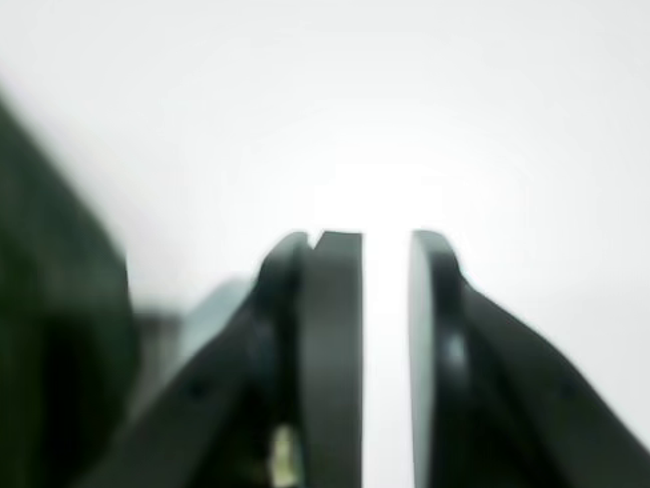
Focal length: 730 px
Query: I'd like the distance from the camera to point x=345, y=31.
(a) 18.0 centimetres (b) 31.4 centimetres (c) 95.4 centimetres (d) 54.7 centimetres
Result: (a)
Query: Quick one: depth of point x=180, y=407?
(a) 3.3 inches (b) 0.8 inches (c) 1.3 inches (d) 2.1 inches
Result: (a)
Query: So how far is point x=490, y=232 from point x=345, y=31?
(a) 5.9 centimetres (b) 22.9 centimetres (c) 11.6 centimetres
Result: (a)
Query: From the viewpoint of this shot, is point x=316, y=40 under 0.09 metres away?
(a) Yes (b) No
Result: (b)
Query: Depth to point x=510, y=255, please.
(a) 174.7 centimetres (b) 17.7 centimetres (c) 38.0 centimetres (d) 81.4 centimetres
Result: (b)
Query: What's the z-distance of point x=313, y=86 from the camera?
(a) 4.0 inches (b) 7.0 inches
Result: (b)
